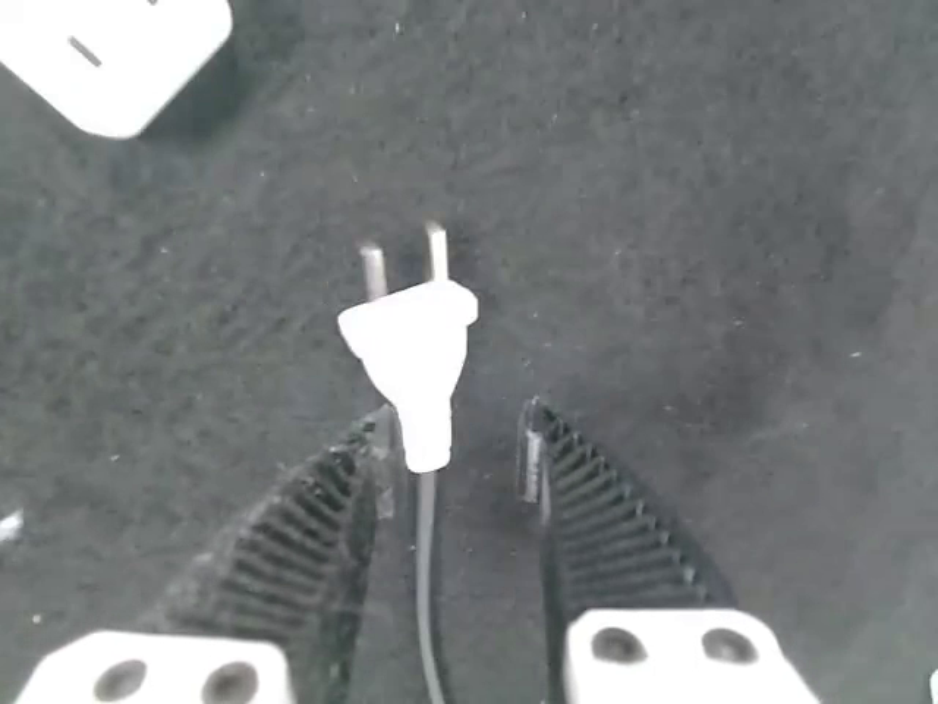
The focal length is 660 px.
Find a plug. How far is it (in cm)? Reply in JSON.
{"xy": [408, 336], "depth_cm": 12.7}
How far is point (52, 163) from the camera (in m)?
0.11
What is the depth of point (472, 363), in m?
0.14
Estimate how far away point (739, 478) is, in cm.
16.1
